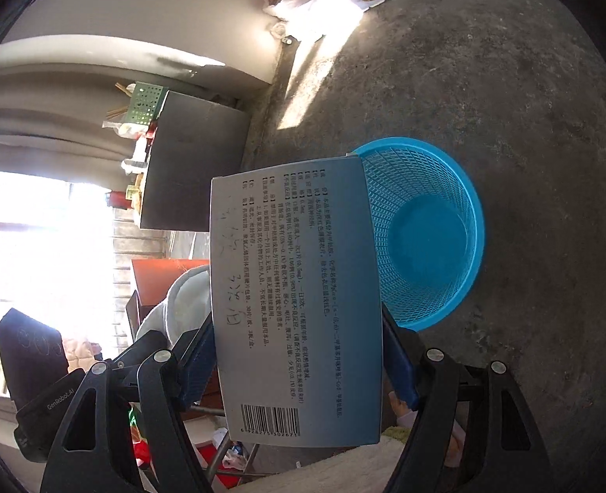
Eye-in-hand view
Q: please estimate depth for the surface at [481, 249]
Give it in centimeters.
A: 19.3 centimeters.
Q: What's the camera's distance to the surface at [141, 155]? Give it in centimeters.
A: 73.7 centimeters.
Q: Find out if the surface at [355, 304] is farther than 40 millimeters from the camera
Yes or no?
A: Yes.
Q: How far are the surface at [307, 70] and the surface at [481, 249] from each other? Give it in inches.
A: 32.8 inches.
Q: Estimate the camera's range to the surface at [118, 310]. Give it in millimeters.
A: 1806 millimeters.
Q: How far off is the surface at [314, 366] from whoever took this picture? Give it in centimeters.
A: 8.6 centimeters.
